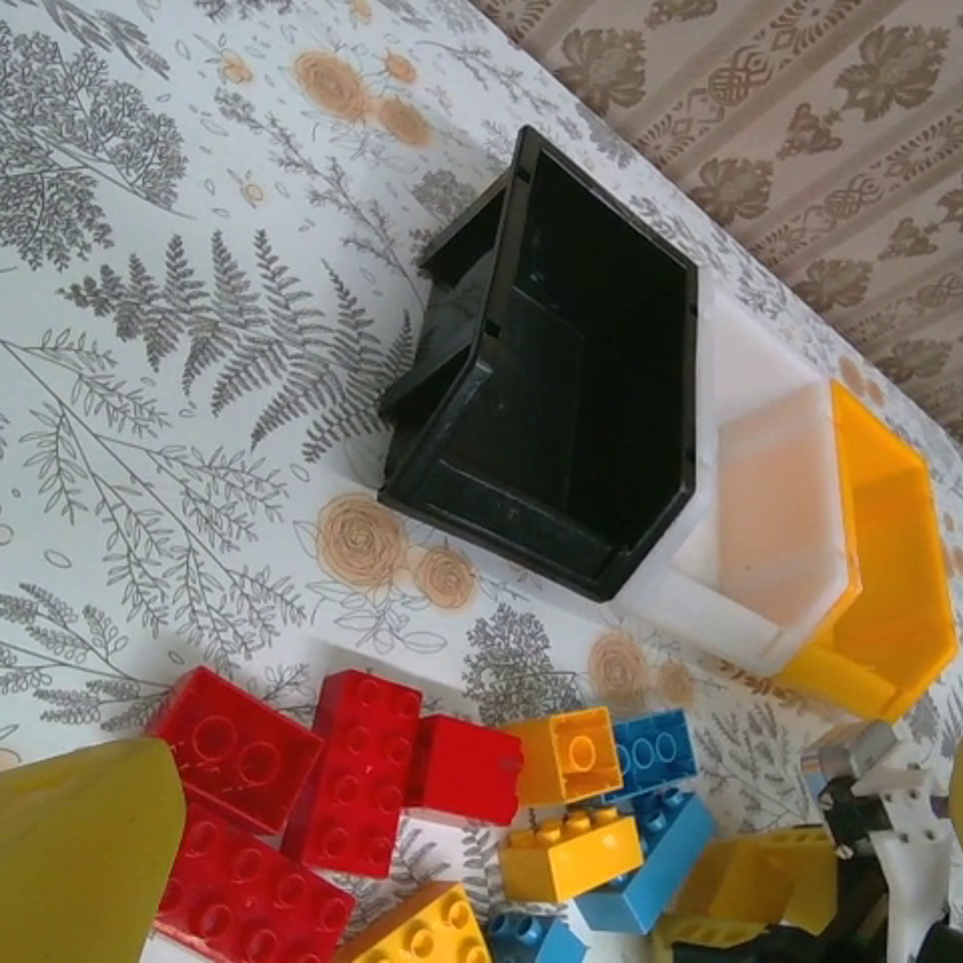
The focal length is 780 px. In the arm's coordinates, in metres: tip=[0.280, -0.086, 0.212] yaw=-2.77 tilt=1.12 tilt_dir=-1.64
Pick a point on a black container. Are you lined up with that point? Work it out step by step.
Black container: pixel (540, 412)
Where the gripper would land if lowered straight down: (112, 849)
Offset right in the image ≈ 0.155 m
Offset up in the image ≈ 0.212 m
Image right, in the arm's axes = (cos(yaw), sin(yaw)) = (cos(-2.77), sin(-2.77)) = (-0.932, -0.363)
Image up, in the arm's axes = (-sin(yaw), cos(yaw)) = (0.363, -0.932)
Move = offset right * image right + offset up * image up = 0.155 * (-0.932, -0.363) + 0.212 * (0.363, -0.932) = (-0.068, -0.254) m
Goal = tip + move = (0.280, -0.086) + (-0.068, -0.254) = (0.212, -0.340) m
Distance to move = sqrt((-0.068)^2 + (-0.254)^2) = 0.263 m
Lined up (within 0.02 m)? 0.263 >= 0.02, so no
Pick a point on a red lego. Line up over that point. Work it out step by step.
Red lego: pixel (243, 757)
Where the gripper would land if lowered straight down: (112, 849)
Offset right in the image ≈ 0.026 m
Offset up in the image ≈ 0.026 m
Image right, in the arm's axes = (cos(yaw), sin(yaw)) = (cos(-2.77), sin(-2.77)) = (-0.932, -0.363)
Image up, in the arm's axes = (-sin(yaw), cos(yaw)) = (0.363, -0.932)
Move = offset right * image right + offset up * image up = 0.026 * (-0.932, -0.363) + 0.026 * (0.363, -0.932) = (-0.015, -0.034) m
Goal = tip + move = (0.280, -0.086) + (-0.015, -0.034) = (0.265, -0.120) m
Distance to move = sqrt((-0.015)^2 + (-0.034)^2) = 0.037 m
Lined up to begin with (within 0.02 m)? 0.037 >= 0.02, so no
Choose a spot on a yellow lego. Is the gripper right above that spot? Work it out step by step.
Yellow lego: pixel (558, 861)
Where the gripper would land if lowered straight down: (112, 849)
Offset right in the image ≈ 0.146 m
Offset up in the image ≈ -0.001 m
Image right, in the arm's axes = (cos(yaw), sin(yaw)) = (cos(-2.77), sin(-2.77)) = (-0.932, -0.363)
Image up, in the arm's axes = (-sin(yaw), cos(yaw)) = (0.363, -0.932)
Move = offset right * image right + offset up * image up = 0.146 * (-0.932, -0.363) + (-0.001) * (0.363, -0.932) = (-0.136, -0.052) m
Goal = tip + move = (0.280, -0.086) + (-0.136, -0.052) = (0.144, -0.138) m
Distance to move = sqrt((-0.136)^2 + (-0.052)^2) = 0.146 m
Lined up (within 0.02 m)? 0.146 >= 0.02, so no
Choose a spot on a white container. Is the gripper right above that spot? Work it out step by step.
White container: pixel (747, 572)
Where the gripper would land if lowered straight down: (112, 849)
Offset right in the image ≈ 0.295 m
Offset up in the image ≈ 0.153 m
Image right, in the arm's axes = (cos(yaw), sin(yaw)) = (cos(-2.77), sin(-2.77)) = (-0.932, -0.363)
Image up, in the arm's axes = (-sin(yaw), cos(yaw)) = (0.363, -0.932)
Move = offset right * image right + offset up * image up = 0.295 * (-0.932, -0.363) + 0.153 * (0.363, -0.932) = (-0.219, -0.250) m
Goal = tip + move = (0.280, -0.086) + (-0.219, -0.250) = (0.061, -0.336) m
Distance to move = sqrt((-0.219)^2 + (-0.250)^2) = 0.332 m
Lined up (within 0.02 m)? 0.332 >= 0.02, so no
